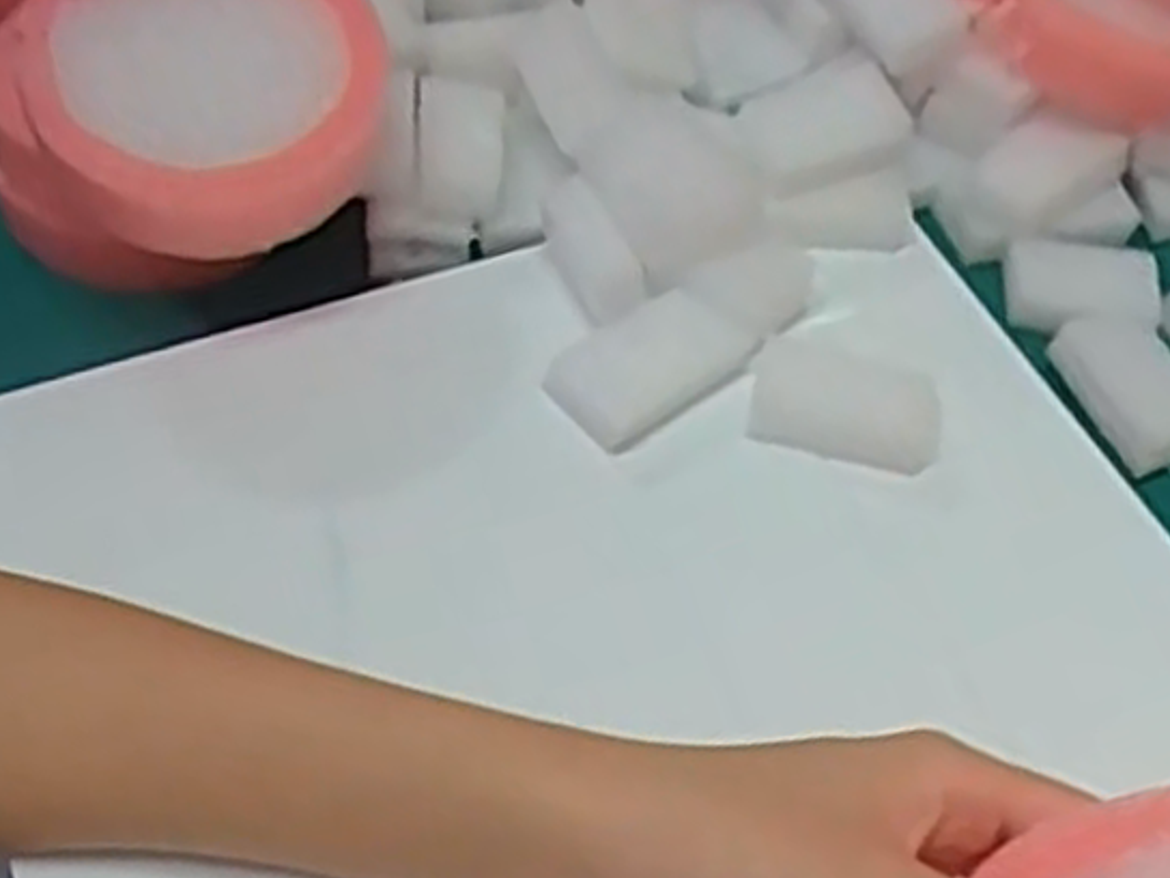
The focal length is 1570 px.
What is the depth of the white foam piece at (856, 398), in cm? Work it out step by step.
Edge pixels: (753, 379), (941, 428)
Real size ≈ 5.3 cm
Apparent size = √((941 − 753)² + (428 − 379)²) = 194 px
Depth = focal length × real size ÷ apparent size = 1570 × 5.3 ÷ 194 = 42.9 cm
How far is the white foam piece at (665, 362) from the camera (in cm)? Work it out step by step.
Edge pixels: (571, 418), (722, 315)
Real size ≈ 5.1 cm
Apparent size = √((722 − 571)² + (418 − 315)²) = 183 px
Depth = focal length × real size ÷ apparent size = 1570 × 5.1 ÷ 183 = 43.8 cm
